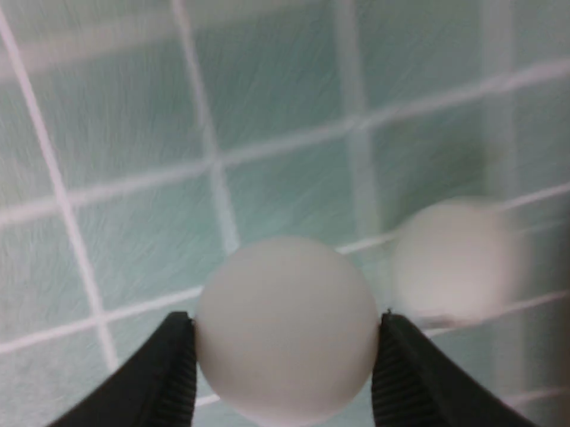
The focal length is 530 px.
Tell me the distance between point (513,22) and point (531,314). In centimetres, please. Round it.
10

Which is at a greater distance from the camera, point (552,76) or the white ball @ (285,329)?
point (552,76)

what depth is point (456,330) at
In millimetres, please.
185

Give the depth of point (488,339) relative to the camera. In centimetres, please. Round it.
19

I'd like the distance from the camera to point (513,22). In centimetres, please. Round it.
15

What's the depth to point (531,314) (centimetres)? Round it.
19

